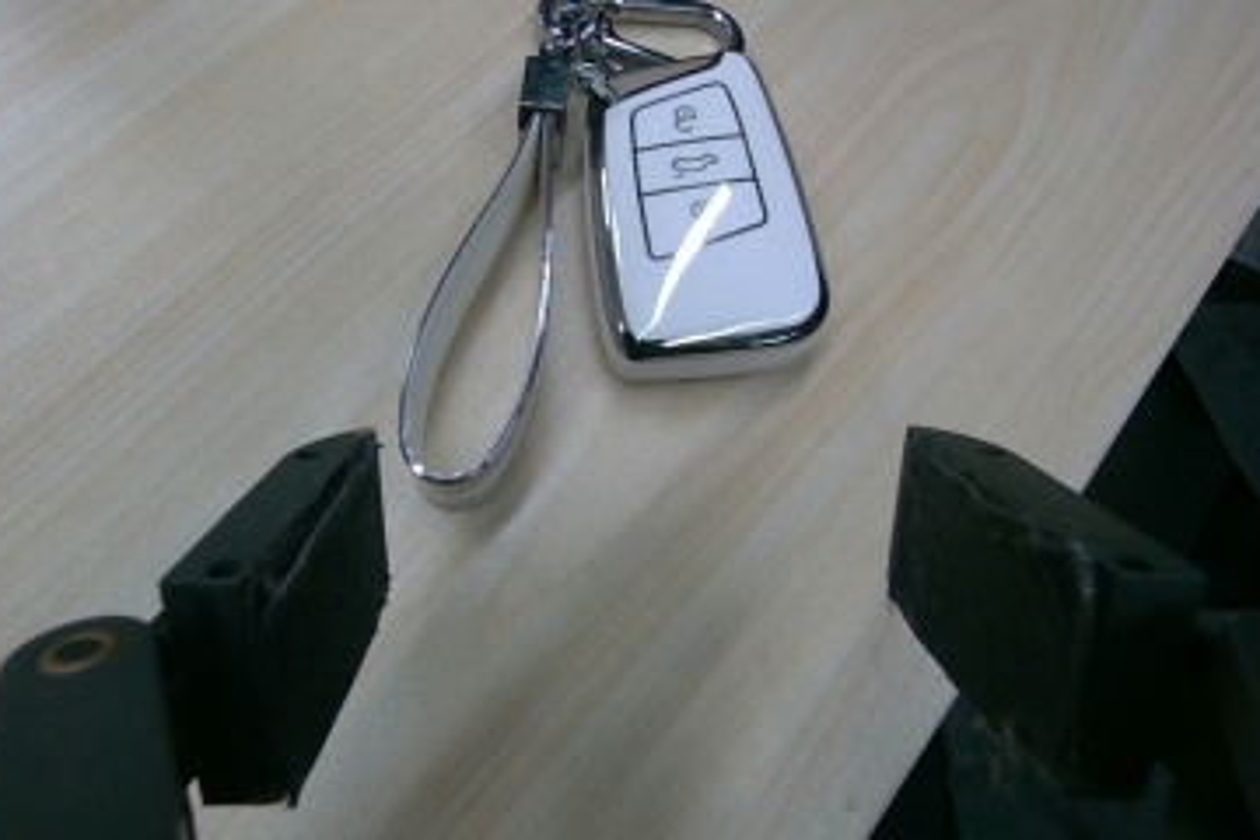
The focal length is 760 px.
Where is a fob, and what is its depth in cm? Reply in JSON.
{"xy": [712, 288], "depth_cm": 13.3}
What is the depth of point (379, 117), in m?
0.159
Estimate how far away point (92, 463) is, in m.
0.130
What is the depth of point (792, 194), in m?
0.139
